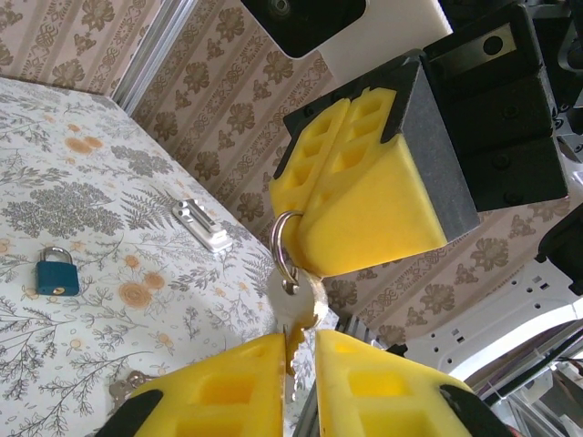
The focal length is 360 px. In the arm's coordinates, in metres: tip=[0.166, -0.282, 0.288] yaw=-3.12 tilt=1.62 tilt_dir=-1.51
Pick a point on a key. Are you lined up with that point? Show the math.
Key: pixel (301, 305)
Spot straight below the gripper: (301, 348)
Gap right in the picture ≈ -0.009 m
Gap up in the picture ≈ 0.000 m
Picture right, in the arm's axes = (cos(yaw), sin(yaw)) = (cos(-3.12), sin(-3.12)) = (-1.000, -0.022)
Picture up, in the arm's axes = (-sin(yaw), cos(yaw)) = (0.022, -1.000)
Move = gap right × picture right + gap up × picture up = -0.009 × (-1.000, -0.022) + 0.000 × (0.022, -1.000) = (0.009, 0.000) m
New position = tip + move = (0.166, -0.282) + (0.009, 0.000) = (0.175, -0.282) m
Distance to move = √(0.009² + 0.000²) = 0.009 m
Lined up (within 0.02 m)? 0.009 < 0.02, so yes
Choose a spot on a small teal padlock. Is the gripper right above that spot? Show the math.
Small teal padlock: pixel (57, 279)
Spot straight below the gripper: (301, 348)
Gap right in the picture ≈ -0.122 m
Gap up in the picture ≈ 0.236 m
Picture right, in the arm's axes = (cos(yaw), sin(yaw)) = (cos(-3.12), sin(-3.12)) = (-1.000, -0.022)
Picture up, in the arm's axes = (-sin(yaw), cos(yaw)) = (0.022, -1.000)
Move = gap right × picture right + gap up × picture up = -0.122 × (-1.000, -0.022) + 0.236 × (0.022, -1.000) = (0.127, -0.233) m
New position = tip + move = (0.166, -0.282) + (0.127, -0.233) = (0.293, -0.515) m
Distance to move = √(0.127² + (-0.233)²) = 0.265 m
Lined up (within 0.02 m)? 0.265 ≥ 0.02, so no
